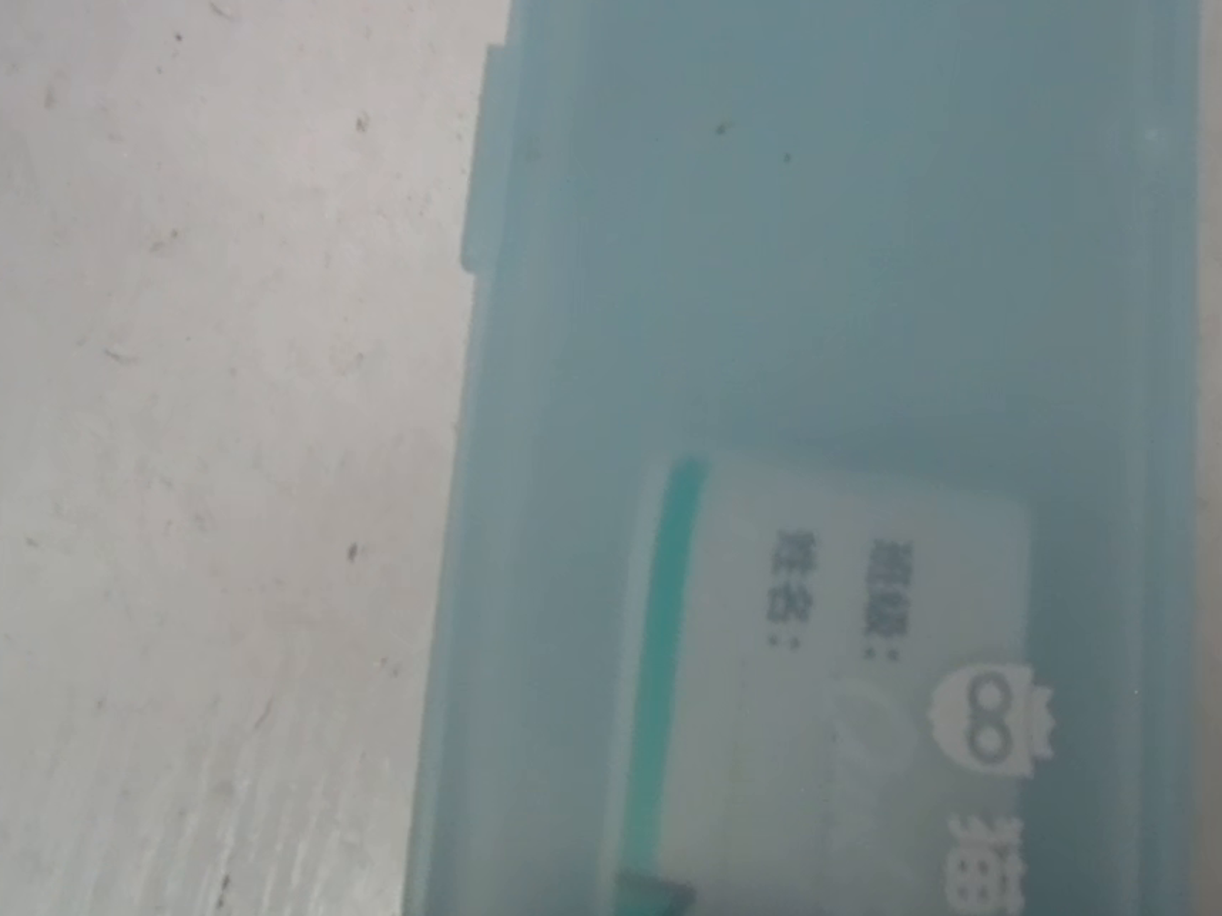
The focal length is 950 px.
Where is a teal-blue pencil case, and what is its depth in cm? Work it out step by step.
Position in the image: (842, 131)
Edges: (465, 393), (1197, 393)
Size in the image = 1197 - 465 = 732 px
Actual size ≈ 8.4 cm
Depth = focal length · actual size / size in the image = 950 · 8.4 / 732 = 10.9 cm
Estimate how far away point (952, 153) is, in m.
0.11
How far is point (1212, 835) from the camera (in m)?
0.10
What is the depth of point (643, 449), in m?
0.11
